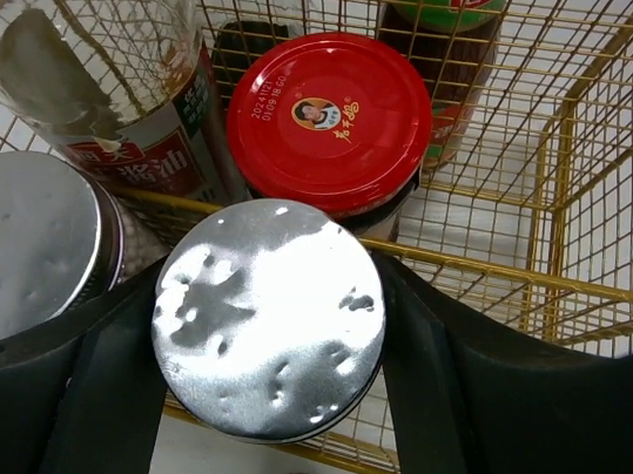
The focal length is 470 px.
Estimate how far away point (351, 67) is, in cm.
15.4
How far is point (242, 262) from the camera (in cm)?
10.9
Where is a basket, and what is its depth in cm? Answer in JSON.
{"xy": [541, 225], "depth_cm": 29.0}
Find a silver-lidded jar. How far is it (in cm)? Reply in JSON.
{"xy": [267, 327], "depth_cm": 10.3}
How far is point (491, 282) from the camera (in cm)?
28.1
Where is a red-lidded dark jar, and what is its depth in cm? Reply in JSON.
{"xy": [330, 120], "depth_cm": 14.8}
